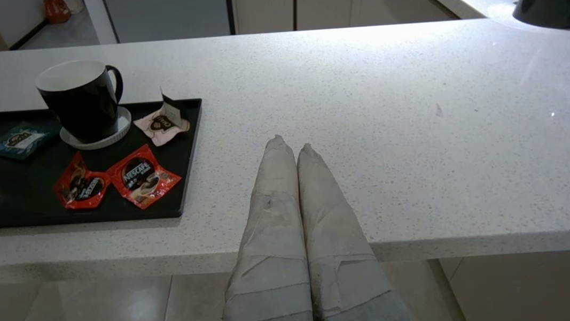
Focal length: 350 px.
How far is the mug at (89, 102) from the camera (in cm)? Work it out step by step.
Physical span ≈ 10.4 cm
Edges: (69, 61), (106, 136)
Span in pixels = √((106 − 69)² + (136 − 61)²) = 84 px
Depth = focal length × physical span / span in pixels = 350 × 10.4 / 84 = 43.3 cm
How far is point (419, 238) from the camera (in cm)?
34.6
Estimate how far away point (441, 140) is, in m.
0.449
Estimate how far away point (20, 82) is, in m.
0.613
